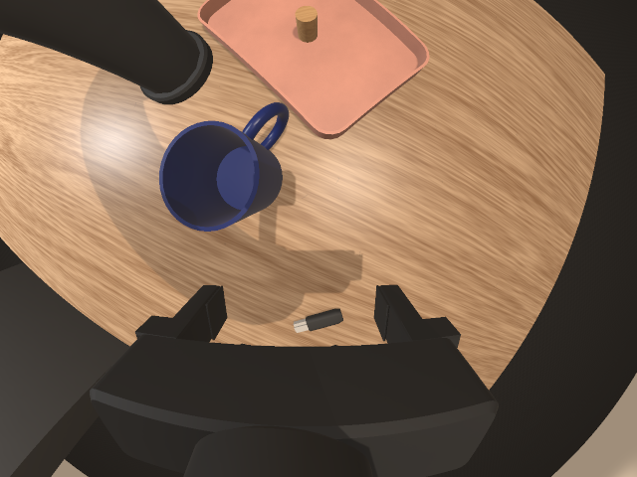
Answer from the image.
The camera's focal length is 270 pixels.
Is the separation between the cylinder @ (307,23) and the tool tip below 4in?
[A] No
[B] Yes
A
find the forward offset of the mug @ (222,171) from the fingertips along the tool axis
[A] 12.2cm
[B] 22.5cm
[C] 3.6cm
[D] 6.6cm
A
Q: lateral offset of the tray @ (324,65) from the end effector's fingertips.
right: 2.0cm
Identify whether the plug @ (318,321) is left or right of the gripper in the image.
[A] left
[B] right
B
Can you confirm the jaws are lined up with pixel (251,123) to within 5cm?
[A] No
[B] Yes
A
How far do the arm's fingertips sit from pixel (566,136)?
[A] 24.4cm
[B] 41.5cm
B
